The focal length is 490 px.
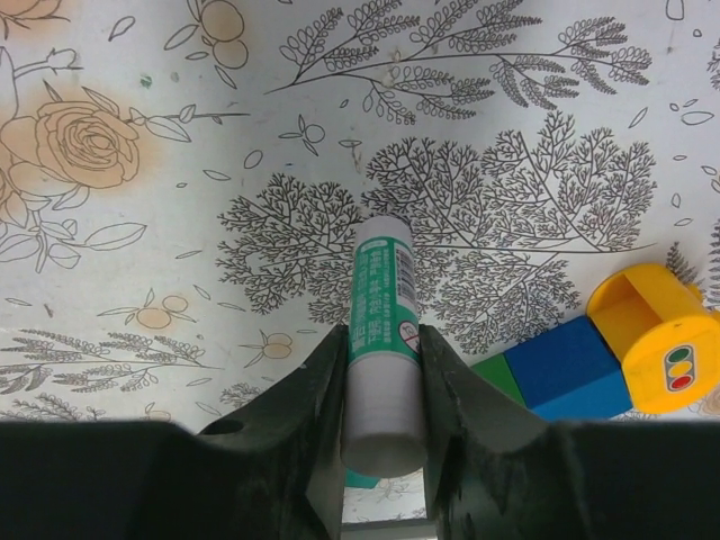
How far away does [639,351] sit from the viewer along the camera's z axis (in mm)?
176

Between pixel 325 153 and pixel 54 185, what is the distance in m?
0.079

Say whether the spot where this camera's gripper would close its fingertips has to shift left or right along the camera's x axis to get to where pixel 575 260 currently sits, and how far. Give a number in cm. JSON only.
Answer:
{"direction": "right", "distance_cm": 7.7}

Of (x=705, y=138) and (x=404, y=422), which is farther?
(x=705, y=138)

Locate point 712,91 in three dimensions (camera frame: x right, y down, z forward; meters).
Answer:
(0.112, -0.057, 0.147)

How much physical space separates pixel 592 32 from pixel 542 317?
11.4 cm

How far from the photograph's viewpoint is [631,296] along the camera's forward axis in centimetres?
18.8

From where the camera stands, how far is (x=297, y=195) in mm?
156

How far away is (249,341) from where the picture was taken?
0.194 m

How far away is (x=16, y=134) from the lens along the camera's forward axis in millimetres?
136

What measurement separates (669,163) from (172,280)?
0.582 ft

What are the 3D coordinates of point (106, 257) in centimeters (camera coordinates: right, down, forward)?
(-8.3, -0.4, 16.3)

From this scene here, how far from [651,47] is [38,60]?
0.546ft

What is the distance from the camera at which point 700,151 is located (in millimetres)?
160

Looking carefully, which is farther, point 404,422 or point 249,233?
point 249,233

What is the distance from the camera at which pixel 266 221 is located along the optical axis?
161 millimetres

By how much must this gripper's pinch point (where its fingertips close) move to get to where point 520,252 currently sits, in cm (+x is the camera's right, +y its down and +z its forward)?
(5.3, -2.7, 3.1)

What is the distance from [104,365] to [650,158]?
21.5cm

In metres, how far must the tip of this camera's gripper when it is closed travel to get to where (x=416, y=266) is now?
0.039

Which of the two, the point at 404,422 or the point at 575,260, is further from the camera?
the point at 575,260

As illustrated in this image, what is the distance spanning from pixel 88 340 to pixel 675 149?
220mm

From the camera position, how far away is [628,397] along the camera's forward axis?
0.194 m

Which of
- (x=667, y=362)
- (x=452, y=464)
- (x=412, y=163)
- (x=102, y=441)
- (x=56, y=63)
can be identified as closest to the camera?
(x=102, y=441)

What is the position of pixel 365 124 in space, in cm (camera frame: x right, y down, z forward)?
(0.2, -4.3, 14.4)

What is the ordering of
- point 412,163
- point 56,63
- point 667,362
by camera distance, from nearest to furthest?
1. point 56,63
2. point 412,163
3. point 667,362

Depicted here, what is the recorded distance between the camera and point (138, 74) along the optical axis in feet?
0.426

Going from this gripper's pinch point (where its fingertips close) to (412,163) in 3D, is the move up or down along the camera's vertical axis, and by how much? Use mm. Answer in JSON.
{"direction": "up", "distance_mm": 53}
